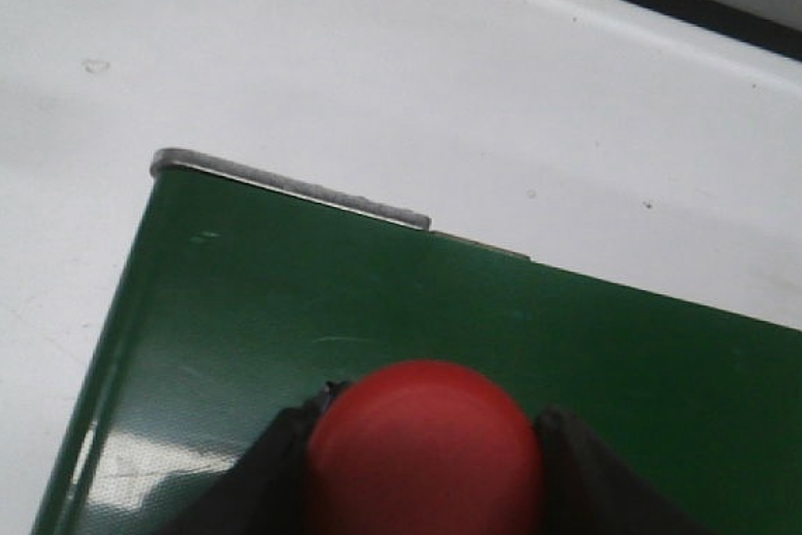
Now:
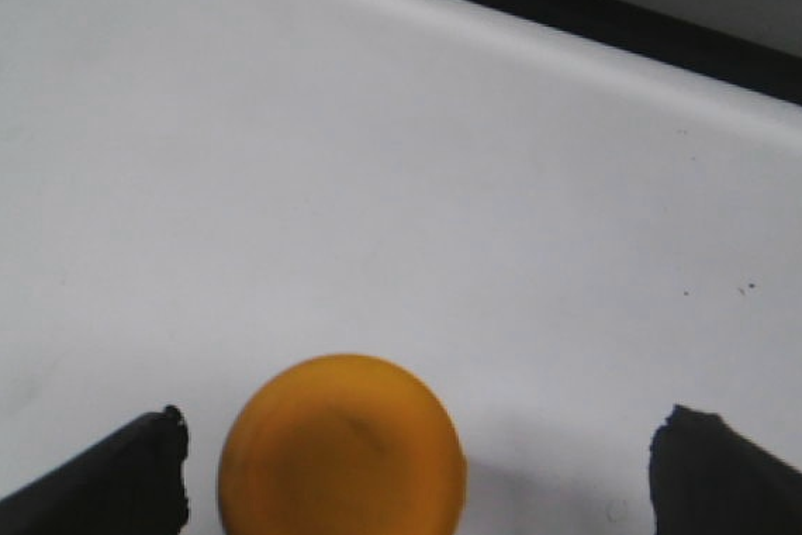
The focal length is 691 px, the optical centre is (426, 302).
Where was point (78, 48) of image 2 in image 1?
out of view
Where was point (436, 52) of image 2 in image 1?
out of view
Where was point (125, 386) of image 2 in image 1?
out of view
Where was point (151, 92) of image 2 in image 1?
out of view
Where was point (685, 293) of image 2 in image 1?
out of view
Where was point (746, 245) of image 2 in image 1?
out of view
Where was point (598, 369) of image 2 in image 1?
[44, 19]
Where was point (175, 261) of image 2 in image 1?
out of view
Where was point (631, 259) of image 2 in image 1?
out of view
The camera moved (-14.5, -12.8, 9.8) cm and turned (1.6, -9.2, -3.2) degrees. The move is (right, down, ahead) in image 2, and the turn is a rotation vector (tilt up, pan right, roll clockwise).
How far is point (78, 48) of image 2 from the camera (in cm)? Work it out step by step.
Same point in image 1: out of view, so can't triangulate
Depth ≈ 21.0 cm
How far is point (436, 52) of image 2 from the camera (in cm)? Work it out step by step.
Same point in image 1: out of view, so can't triangulate
Depth ≈ 22.2 cm
